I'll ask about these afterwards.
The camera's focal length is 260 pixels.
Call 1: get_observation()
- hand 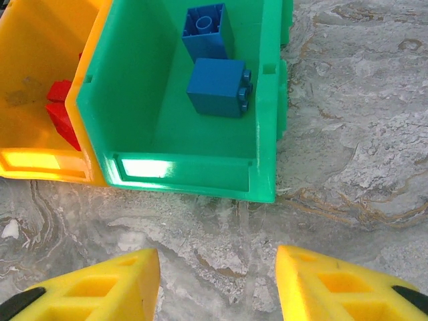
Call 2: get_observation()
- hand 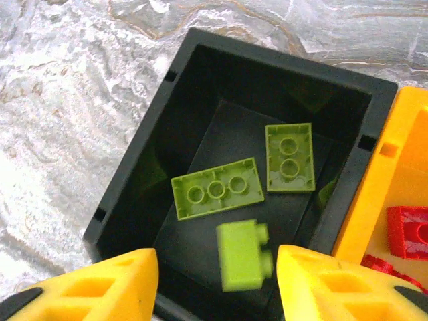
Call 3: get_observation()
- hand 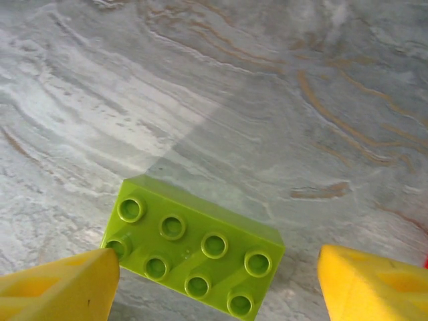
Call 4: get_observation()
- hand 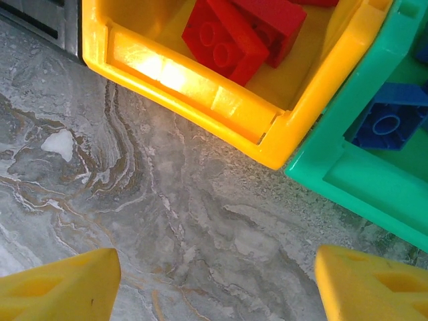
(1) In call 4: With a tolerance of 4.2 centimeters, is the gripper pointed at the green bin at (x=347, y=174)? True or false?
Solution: false
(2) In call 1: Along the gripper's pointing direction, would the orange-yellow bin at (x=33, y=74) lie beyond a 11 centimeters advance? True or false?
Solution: true
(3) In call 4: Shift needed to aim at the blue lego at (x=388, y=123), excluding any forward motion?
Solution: The offset is 9.2 centimeters to the right and 3.0 centimeters up.
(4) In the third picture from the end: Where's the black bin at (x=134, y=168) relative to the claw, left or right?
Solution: Going by the photo, left.
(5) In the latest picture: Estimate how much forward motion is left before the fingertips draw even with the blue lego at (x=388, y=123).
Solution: Close to 6.4 centimeters.
